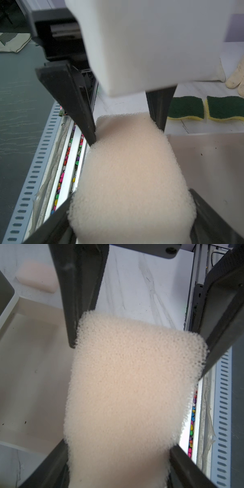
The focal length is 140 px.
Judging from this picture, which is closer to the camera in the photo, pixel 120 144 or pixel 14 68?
pixel 120 144

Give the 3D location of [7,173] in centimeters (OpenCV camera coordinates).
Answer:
(-27.9, 11.7, 36.2)

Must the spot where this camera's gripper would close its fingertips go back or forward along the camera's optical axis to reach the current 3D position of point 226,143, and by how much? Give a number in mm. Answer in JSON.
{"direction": "forward", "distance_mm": 157}

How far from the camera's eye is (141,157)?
0.10 m

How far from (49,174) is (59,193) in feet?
0.17

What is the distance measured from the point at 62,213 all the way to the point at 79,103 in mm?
63

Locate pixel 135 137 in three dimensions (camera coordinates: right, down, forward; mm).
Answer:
(11, 12, 116)

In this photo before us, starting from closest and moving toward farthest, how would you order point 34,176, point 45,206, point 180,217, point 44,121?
point 180,217, point 45,206, point 34,176, point 44,121

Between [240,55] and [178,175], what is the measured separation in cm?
65.6

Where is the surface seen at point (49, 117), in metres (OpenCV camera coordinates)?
(-0.220, -0.014, 0.436)

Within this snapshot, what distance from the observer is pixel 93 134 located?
0.381 feet

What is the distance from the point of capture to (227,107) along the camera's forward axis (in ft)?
1.20

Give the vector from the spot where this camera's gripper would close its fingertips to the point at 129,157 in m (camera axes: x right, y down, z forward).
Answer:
(-0.002, -0.025, 0.004)

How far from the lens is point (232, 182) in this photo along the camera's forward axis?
229mm

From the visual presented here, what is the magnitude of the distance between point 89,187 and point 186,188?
5.9 cm

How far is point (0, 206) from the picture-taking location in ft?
1.07

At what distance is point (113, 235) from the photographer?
0.233ft

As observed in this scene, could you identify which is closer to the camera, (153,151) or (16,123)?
(153,151)

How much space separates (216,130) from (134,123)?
342mm

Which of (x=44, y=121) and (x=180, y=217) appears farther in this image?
(x=44, y=121)

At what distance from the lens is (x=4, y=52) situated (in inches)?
24.69

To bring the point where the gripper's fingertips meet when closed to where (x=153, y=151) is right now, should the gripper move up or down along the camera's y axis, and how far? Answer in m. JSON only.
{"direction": "up", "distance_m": 0.028}

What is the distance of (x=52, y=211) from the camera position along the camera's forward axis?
31.4 cm

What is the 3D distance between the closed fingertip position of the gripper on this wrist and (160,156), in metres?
0.03

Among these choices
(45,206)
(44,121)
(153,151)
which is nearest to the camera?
(153,151)

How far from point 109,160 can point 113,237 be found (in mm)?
41
